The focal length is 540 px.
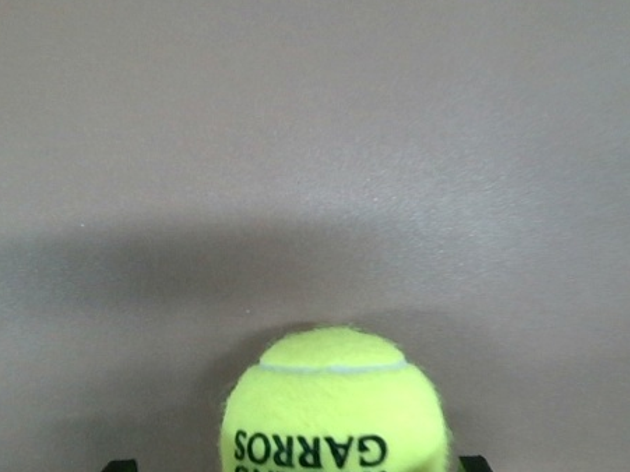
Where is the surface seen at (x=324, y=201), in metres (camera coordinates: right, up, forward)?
(0.004, 0.011, 0.186)

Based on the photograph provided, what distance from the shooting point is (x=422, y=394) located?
153 millimetres

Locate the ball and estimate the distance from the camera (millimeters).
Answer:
(334, 446), 138 millimeters

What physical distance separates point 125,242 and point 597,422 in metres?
0.178

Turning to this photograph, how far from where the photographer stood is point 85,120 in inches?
7.35

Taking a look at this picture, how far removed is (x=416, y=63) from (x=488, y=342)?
0.328 feet

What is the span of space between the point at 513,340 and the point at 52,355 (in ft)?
0.524

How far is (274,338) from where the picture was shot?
0.609ft

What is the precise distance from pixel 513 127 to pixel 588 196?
1.42 inches

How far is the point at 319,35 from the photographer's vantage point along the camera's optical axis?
187 millimetres

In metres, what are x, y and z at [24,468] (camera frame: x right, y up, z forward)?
(-0.100, -0.081, 0.184)

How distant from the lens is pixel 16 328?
184 millimetres

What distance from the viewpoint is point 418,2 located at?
0.188 metres

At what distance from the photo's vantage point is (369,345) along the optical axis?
0.159 meters

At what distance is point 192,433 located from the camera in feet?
0.606
